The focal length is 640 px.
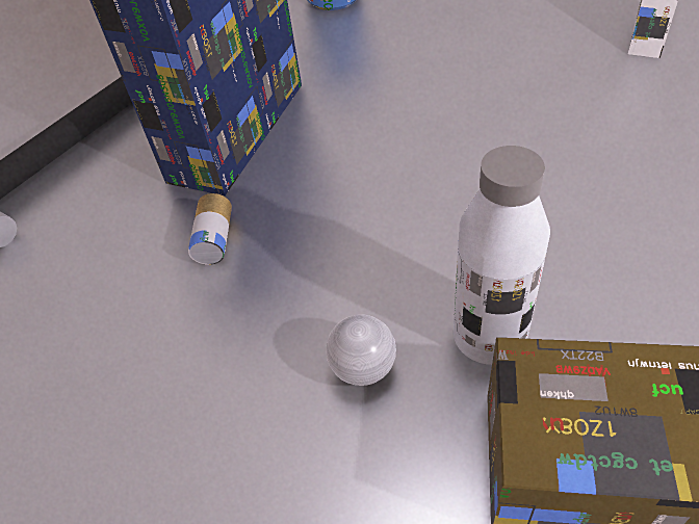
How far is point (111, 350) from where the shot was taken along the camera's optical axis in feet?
1.412

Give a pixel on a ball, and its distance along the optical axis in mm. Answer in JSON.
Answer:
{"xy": [361, 349], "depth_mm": 366}

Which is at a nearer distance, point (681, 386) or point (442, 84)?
point (681, 386)

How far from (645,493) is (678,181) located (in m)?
0.294

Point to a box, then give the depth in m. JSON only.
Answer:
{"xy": [658, 0], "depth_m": 0.554}

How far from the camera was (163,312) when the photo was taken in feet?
1.469

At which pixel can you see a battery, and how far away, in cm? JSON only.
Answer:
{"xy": [210, 229], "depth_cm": 46.2}

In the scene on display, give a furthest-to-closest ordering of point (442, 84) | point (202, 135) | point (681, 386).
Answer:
point (442, 84), point (202, 135), point (681, 386)

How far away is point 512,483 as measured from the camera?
0.283 m

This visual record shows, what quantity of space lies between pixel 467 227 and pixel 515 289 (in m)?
0.044

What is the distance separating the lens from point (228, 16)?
46.8 cm

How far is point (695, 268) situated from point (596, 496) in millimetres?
221

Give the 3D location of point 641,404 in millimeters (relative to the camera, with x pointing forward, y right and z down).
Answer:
(302, 139, 68)

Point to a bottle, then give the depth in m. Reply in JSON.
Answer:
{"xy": [500, 253], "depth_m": 0.320}

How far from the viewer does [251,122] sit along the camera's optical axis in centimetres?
53.5

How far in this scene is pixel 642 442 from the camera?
0.290 m

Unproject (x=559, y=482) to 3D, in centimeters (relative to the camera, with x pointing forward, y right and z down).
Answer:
(28.2, 9.3, 9.8)

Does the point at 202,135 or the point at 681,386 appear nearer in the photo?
the point at 681,386

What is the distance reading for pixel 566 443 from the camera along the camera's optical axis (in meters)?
0.293

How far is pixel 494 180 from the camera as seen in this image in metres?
0.299

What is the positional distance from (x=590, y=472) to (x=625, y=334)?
14.5 cm
